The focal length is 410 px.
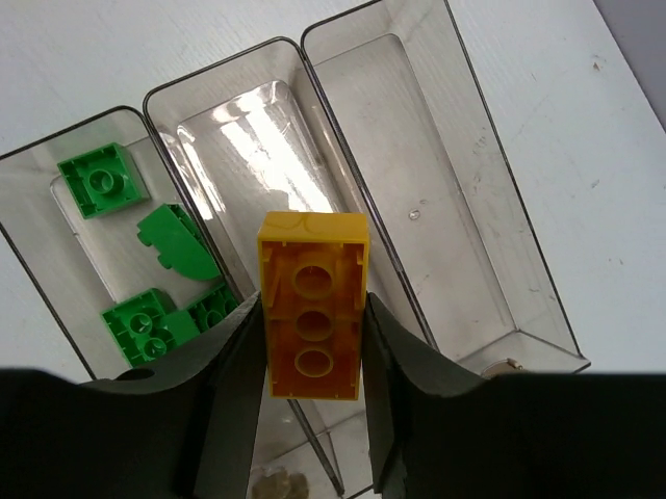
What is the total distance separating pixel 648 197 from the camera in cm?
29.9

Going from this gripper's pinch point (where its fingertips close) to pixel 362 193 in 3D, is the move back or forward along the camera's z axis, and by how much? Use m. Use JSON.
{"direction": "forward", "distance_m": 0.054}

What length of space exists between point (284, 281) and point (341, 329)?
0.02 m

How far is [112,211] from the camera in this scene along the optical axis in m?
0.24

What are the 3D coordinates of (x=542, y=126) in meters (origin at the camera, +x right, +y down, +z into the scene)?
(0.145, -0.089, 0.279)

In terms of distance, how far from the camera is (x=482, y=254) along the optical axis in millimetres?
282

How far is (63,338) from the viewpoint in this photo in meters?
0.24

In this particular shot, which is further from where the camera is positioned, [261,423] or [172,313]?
[261,423]

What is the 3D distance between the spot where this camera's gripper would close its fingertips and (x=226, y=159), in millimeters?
137

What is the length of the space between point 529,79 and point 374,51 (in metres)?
0.11

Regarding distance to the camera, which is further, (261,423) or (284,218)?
(261,423)

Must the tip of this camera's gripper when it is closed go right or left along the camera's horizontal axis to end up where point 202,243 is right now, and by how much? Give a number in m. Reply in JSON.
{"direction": "left", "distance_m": 0.064}

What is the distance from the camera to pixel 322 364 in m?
0.13

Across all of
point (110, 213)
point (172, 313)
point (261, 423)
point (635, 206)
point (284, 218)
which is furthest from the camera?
point (635, 206)

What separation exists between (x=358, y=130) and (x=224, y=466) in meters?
0.22

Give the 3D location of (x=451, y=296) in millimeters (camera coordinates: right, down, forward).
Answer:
(81, 28, 281)

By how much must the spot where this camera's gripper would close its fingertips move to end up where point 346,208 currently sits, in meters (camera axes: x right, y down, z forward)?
(0.014, -0.047, 0.114)

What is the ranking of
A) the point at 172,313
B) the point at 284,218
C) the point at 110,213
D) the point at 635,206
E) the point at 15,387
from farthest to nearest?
1. the point at 635,206
2. the point at 110,213
3. the point at 172,313
4. the point at 284,218
5. the point at 15,387

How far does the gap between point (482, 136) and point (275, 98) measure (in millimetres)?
124

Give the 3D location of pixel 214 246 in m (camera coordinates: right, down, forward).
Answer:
(-0.057, -0.004, 0.196)

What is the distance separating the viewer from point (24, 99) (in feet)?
0.74

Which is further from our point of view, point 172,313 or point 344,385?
point 172,313

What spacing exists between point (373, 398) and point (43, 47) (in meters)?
0.26

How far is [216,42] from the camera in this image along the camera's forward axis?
0.786 ft

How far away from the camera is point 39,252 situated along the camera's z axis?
0.777 feet

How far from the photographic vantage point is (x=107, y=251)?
0.793 feet

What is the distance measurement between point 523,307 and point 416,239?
0.08 metres
